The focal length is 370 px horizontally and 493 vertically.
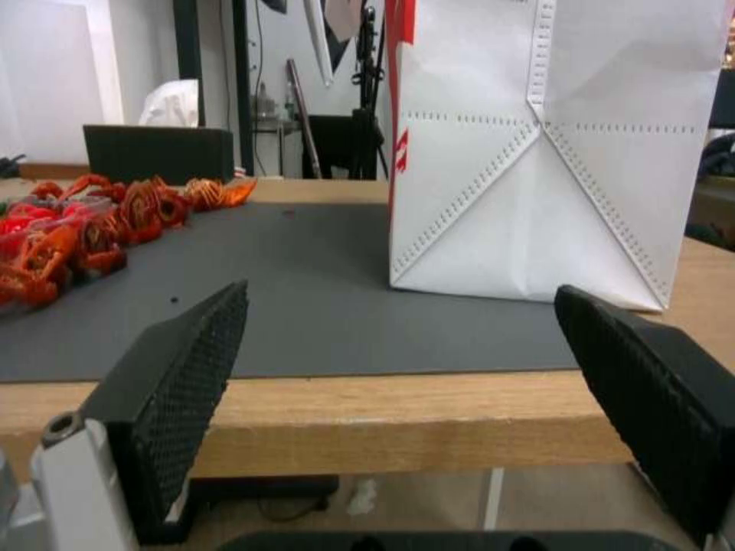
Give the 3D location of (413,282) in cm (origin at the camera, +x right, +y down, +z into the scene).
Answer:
(3.4, 0.5, 28.2)

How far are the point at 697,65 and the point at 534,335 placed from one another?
157 mm

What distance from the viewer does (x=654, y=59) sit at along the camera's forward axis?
22.9 cm

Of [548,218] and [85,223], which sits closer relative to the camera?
[548,218]

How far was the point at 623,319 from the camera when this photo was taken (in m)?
0.094

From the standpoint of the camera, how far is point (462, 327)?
24.0 cm

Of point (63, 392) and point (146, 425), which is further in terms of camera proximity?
point (63, 392)

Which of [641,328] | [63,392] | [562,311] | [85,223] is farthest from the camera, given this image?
[85,223]

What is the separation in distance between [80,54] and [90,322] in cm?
66.6

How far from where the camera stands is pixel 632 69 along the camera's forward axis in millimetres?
233

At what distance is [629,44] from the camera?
230 millimetres

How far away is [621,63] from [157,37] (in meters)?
0.967

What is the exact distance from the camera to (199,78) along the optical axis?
0.902 metres

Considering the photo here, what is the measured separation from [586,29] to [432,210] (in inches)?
5.01

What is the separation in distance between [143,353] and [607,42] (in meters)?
0.278

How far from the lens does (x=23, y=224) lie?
29.4 centimetres

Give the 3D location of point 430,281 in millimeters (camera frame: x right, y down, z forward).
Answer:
(47, 5, 281)

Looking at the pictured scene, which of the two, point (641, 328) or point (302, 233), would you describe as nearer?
point (641, 328)

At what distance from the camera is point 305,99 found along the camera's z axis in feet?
10.298

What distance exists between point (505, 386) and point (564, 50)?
16.9 cm

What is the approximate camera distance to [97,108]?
0.717m

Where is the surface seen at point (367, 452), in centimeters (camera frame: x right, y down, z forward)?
(0.0, 6.1, 16.8)

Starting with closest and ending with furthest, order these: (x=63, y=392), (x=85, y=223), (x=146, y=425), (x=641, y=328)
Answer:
(x=146, y=425) → (x=641, y=328) → (x=63, y=392) → (x=85, y=223)
